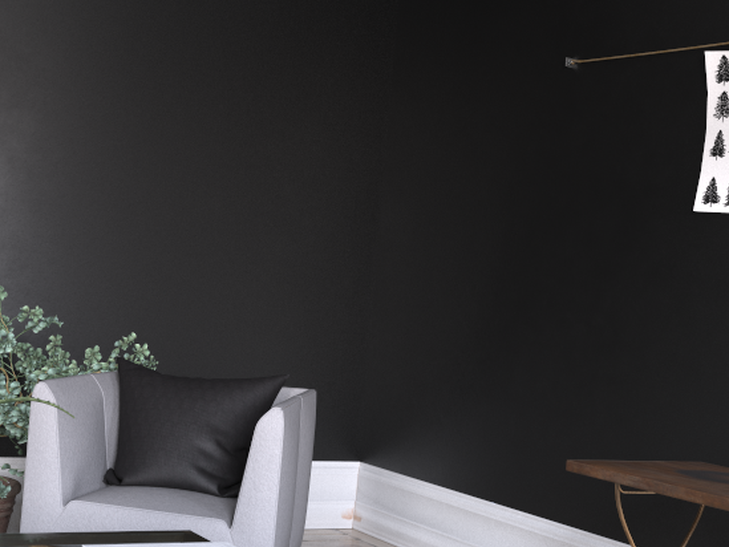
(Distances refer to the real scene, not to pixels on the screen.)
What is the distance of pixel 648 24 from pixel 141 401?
234 cm

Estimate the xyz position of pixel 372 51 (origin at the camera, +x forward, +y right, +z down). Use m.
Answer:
(5.90, 0.04, -1.11)

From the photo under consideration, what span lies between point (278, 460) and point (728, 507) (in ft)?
3.97

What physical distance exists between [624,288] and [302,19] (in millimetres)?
2150

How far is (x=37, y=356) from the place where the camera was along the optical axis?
15.4 ft

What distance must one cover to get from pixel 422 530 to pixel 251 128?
202 centimetres

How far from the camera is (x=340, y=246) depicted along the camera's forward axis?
583 centimetres

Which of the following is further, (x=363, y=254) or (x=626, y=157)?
(x=363, y=254)

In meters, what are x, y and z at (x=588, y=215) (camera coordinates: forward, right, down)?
(4.70, 0.87, -0.22)

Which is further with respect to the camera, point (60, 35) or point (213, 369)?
point (213, 369)

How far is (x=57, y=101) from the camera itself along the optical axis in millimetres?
5034

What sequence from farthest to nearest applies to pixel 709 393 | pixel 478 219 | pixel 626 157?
1. pixel 478 219
2. pixel 626 157
3. pixel 709 393

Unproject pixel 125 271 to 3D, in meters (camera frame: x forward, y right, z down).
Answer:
(5.22, -1.07, -0.01)

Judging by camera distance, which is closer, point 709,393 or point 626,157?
point 709,393

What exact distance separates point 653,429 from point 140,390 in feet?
6.04

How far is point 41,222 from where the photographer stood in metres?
5.01

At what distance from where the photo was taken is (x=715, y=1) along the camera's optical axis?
4.27 metres

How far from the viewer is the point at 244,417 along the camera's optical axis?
3832 mm

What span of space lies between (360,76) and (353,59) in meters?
0.09

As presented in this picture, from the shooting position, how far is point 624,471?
335 centimetres

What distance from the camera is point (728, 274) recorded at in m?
4.12

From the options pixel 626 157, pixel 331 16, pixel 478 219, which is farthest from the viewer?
pixel 331 16

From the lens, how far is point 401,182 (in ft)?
19.1
